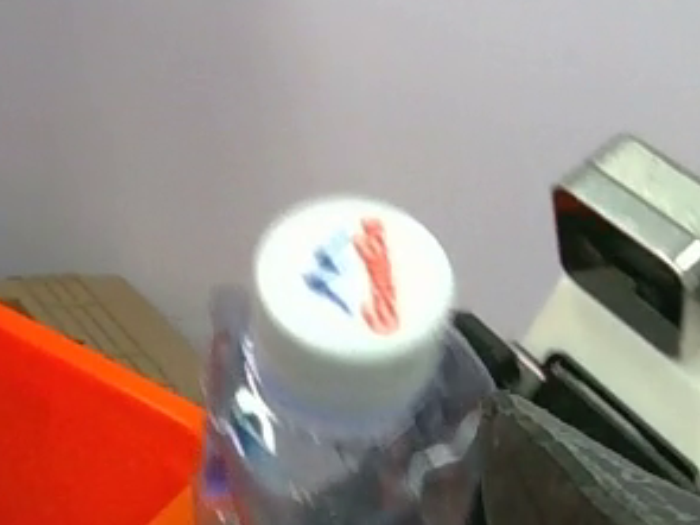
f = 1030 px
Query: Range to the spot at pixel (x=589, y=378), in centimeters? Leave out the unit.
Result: 27.3
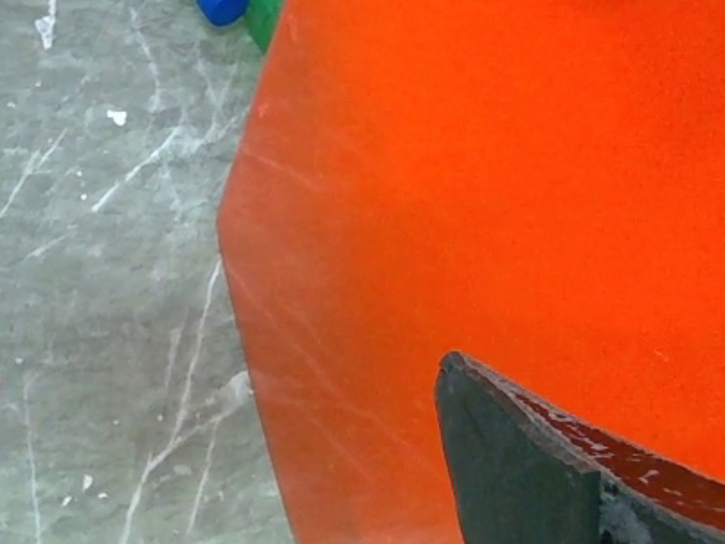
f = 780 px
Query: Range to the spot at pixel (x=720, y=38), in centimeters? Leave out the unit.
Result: 13.4
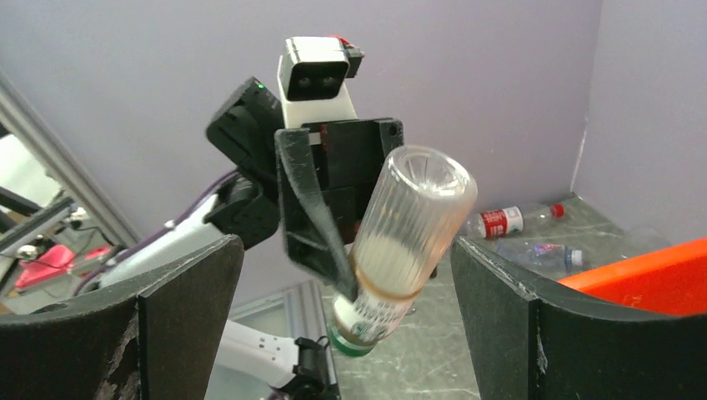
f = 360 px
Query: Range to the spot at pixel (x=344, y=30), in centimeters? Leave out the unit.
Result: 60.9
